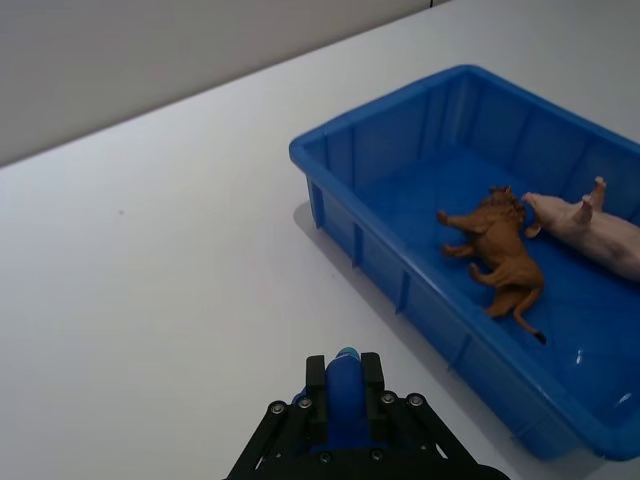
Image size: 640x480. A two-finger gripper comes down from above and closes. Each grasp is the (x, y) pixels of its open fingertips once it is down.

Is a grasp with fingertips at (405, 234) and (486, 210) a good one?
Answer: No

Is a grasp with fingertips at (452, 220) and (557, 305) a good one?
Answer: Yes

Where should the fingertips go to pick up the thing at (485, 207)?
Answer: [[433, 270], [535, 255]]

